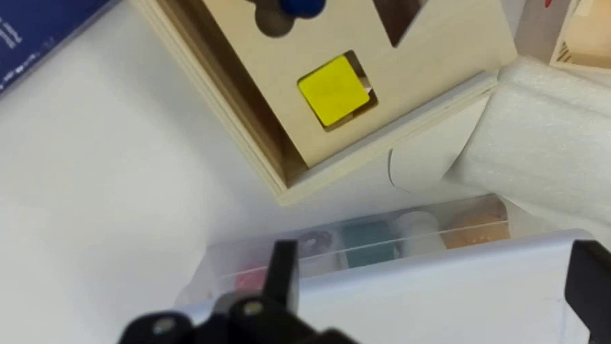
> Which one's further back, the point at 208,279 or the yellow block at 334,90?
point at 208,279
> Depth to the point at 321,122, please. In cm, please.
28.8
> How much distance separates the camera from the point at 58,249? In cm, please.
46.0
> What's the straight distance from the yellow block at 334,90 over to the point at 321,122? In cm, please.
2.1
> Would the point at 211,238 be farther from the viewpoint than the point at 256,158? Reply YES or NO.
YES.
